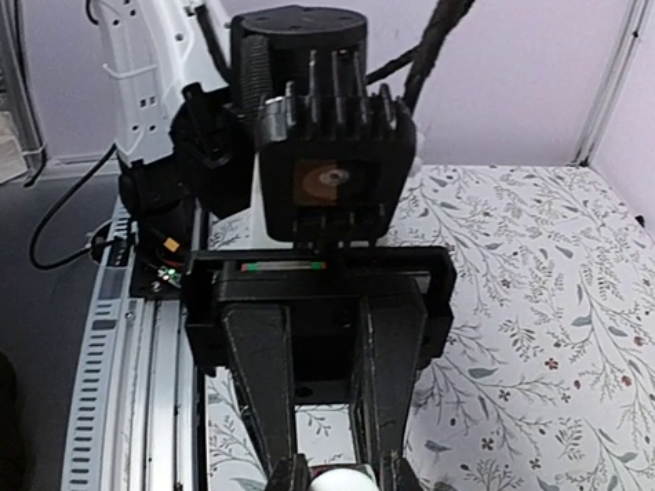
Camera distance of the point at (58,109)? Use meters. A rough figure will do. 0.64 meters
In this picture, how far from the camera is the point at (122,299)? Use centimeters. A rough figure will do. 51 centimeters
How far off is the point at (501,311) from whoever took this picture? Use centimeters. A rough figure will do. 54 centimeters
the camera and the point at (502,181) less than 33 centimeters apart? no
